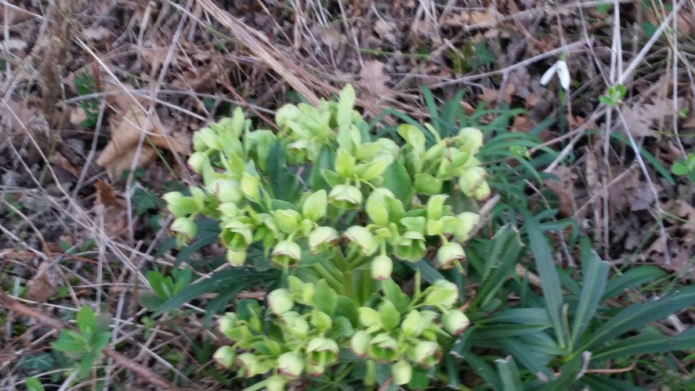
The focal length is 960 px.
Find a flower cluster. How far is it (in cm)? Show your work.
Location: (339, 191)
Edge pixels: (167, 194), (489, 191)
Span in the image = √((489 − 167)² + (194 − 191)²) = 322 px
True span ≈ 19.4 cm
Distance = focal length × true span / span in the image = 960 × 19.4 / 322 = 57.8 cm
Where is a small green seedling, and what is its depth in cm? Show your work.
Location: (83, 341)
Edge pixels: (77, 376), (93, 311)
Span in the image = √((93 − 77)² + (376 − 311)²) = 67 px
True span ≈ 4.6 cm
Distance = focal length × true span / span in the image = 960 × 4.6 / 67 = 65.9 cm
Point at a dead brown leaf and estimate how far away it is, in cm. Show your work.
Location: (131, 140)
Edge pixels: (96, 161), (163, 126)
Span in the image = √((163 − 96)² + (161 − 126)²) = 76 px
True span ≈ 7.1 cm
Distance = focal length × true span / span in the image = 960 × 7.1 / 76 = 89.7 cm
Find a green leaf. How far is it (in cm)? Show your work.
Location: (546, 273)
Edge pixels: (527, 211), (565, 345)
Span in the image = √((565 − 527)² + (345 − 211)²) = 139 px
True span ≈ 9.5 cm
Distance = focal length × true span / span in the image = 960 × 9.5 / 139 = 65.6 cm
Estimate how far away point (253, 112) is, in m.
0.917
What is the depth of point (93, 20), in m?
1.009
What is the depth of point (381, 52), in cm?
97.0
